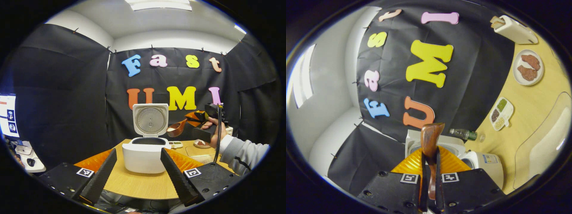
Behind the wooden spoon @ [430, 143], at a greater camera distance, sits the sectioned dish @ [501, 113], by 0.275 m.
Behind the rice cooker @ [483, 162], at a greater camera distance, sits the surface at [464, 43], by 0.246 m.
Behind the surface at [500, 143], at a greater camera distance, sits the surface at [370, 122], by 0.836 m.
